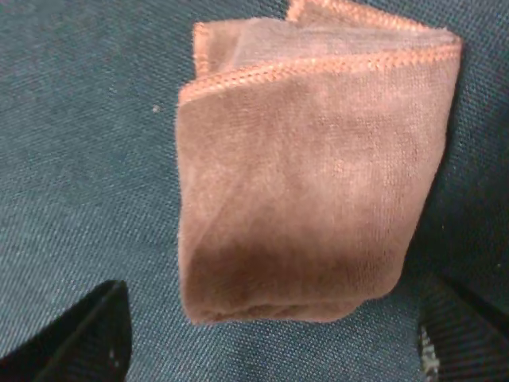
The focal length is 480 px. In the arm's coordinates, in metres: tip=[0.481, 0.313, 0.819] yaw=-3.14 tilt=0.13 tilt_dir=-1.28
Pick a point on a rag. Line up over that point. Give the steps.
Rag: at (311, 175)
Where the gripper would land: (273, 258)
Offset right in the picture ≈ 0.012 m
Offset up in the picture ≈ 0.026 m
Picture right, in the arm's axes = (cos(yaw), sin(yaw)) = (cos(-3.14), sin(-3.14)) = (-1.000, -0.002)
Picture up, in the arm's axes = (-sin(yaw), cos(yaw)) = (0.002, -1.000)
Move = offset right × picture right + offset up × picture up = 0.012 × (-1.000, -0.002) + 0.026 × (0.002, -1.000) = (-0.012, -0.026) m
New position = tip + move = (0.481, 0.313) + (-0.012, -0.026) = (0.469, 0.287) m
Distance to move = √((-0.012)² + (-0.026)²) = 0.029 m
Lined up to begin with (within 0.02 m)? 0.029 ≥ 0.02, so no
